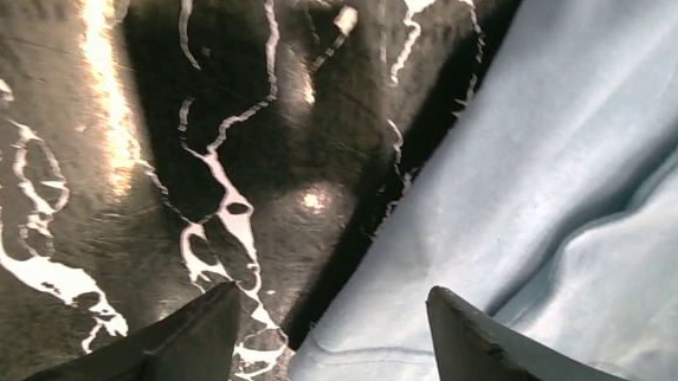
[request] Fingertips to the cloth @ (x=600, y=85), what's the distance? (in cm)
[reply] 10.4
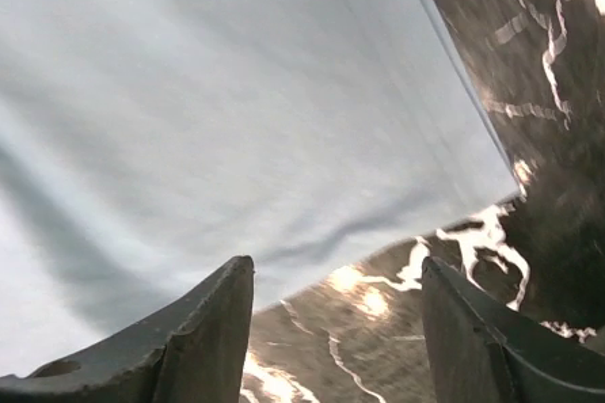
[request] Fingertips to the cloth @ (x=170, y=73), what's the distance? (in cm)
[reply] 10.7
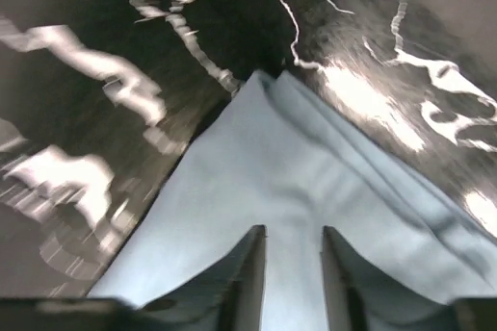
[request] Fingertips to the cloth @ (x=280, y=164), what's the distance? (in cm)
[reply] 3.5
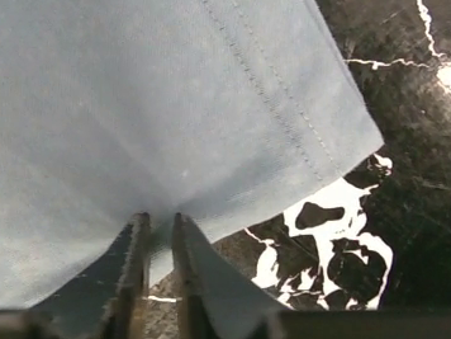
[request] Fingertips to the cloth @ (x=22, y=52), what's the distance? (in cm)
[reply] 6.3
